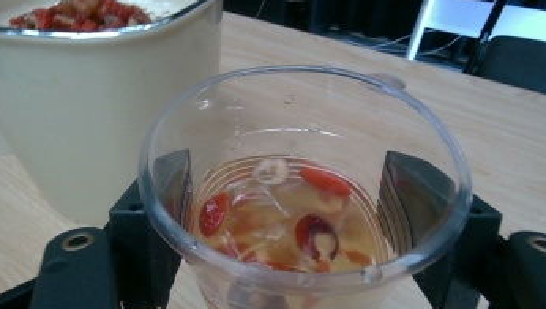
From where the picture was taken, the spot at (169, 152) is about 9.1 centimetres away.
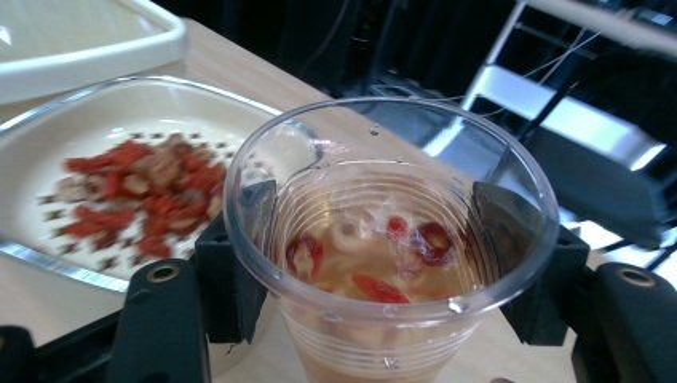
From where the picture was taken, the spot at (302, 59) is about 159.3 centimetres away.
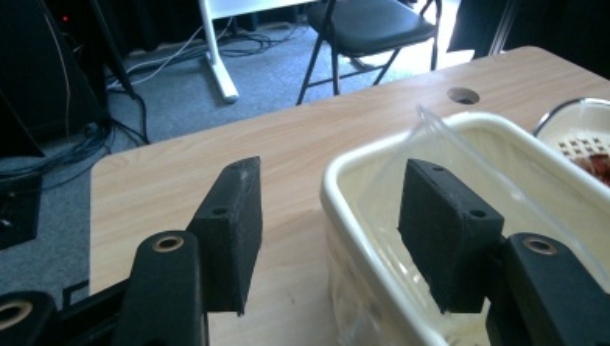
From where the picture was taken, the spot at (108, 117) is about 146.6 centimetres away.
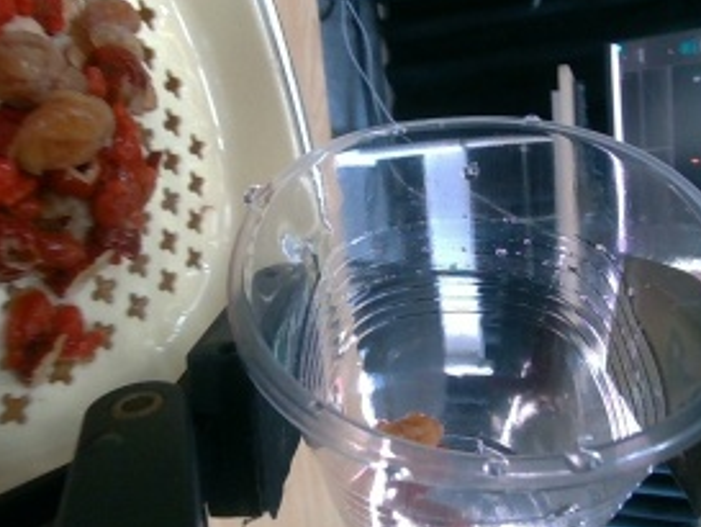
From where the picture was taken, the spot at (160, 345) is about 15.8 centimetres away.
